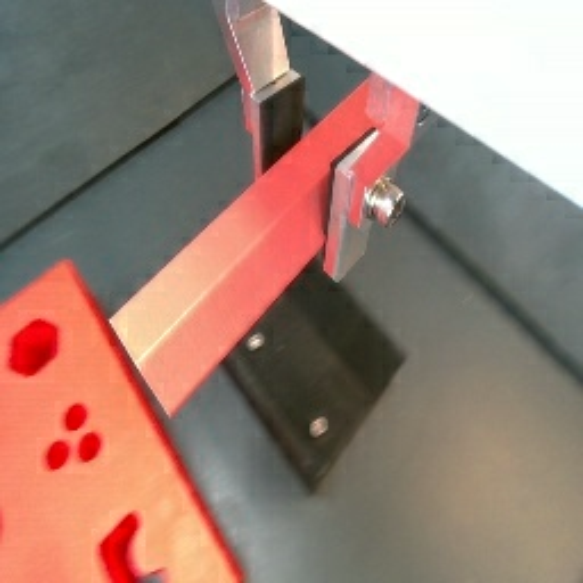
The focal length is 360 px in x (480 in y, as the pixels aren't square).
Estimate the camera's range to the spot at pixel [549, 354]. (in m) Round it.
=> 0.32
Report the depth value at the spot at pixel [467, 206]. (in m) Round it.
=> 0.34
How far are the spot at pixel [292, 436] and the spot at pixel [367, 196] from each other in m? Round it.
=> 0.19
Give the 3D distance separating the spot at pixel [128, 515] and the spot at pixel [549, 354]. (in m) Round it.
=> 0.36
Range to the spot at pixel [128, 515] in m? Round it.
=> 0.22
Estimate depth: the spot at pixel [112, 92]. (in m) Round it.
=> 0.38
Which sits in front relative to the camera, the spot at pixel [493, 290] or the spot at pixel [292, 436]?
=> spot at pixel [292, 436]
